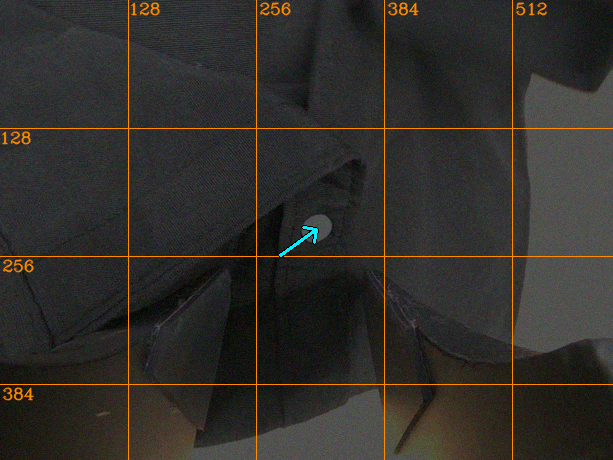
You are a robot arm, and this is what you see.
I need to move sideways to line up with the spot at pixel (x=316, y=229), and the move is 8 mm to the right.
